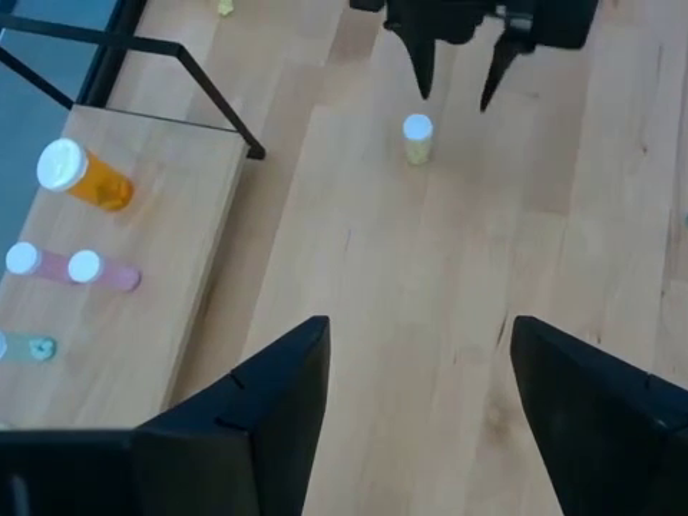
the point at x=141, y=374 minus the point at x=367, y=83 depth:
-0.086 m
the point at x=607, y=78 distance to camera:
0.471 m
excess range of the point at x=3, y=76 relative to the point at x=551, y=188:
1.212 m
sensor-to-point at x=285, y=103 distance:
0.519 m
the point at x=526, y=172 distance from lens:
0.459 m
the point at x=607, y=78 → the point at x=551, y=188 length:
0.141 m
